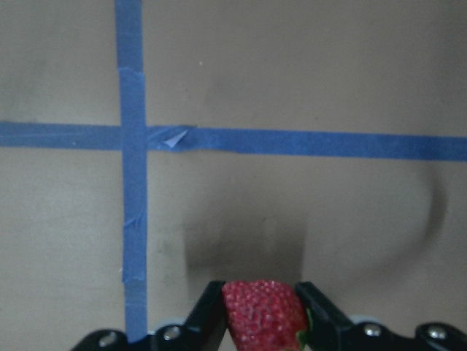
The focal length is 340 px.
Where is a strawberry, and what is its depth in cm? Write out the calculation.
Location: (266, 317)
Endpoints: (228, 315), (306, 315)
Apparent span = 306 - 228 = 78 px
Physical span ≈ 3.0 cm
Depth = focal length * physical span / apparent span = 340 * 3.0 / 78 = 13.1 cm
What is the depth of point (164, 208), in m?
0.144
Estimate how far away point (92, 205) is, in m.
0.143
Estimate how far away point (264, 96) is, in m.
0.135
